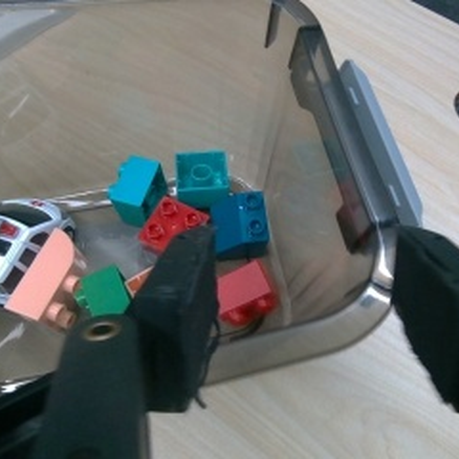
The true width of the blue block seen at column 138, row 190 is 0.025 m.
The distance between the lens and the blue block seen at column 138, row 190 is 0.240 m.
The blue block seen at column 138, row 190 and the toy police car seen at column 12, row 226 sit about 0.067 m from each other.
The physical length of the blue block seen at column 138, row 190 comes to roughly 0.037 m.
